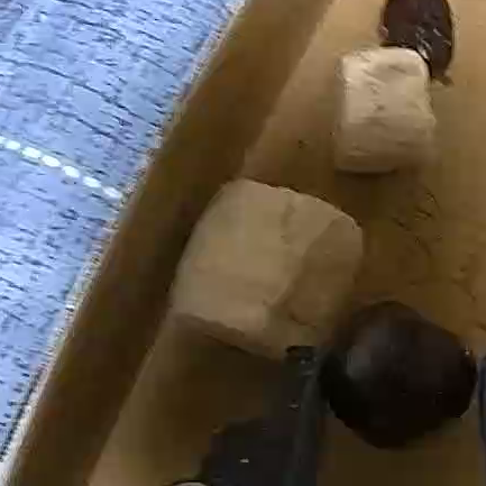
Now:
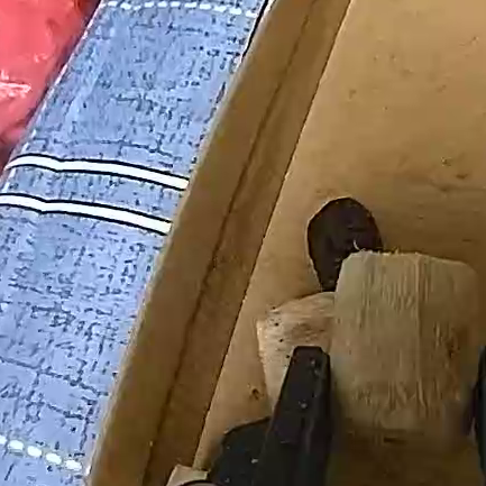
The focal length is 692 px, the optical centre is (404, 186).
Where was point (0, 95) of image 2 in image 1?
out of view
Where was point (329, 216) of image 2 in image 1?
out of view
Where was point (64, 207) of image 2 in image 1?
out of view
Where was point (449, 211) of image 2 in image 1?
out of view
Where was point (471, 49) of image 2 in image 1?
out of view
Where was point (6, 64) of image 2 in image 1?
out of view
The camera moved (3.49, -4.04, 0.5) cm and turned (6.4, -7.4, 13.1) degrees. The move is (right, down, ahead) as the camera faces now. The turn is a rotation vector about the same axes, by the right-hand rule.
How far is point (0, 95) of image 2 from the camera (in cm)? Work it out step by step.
Same point in image 1: out of view, so can't triangulate
Estimated depth: about 50.3 cm
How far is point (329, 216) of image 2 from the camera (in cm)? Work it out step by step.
Same point in image 1: out of view, so can't triangulate
Estimated depth: about 17.4 cm
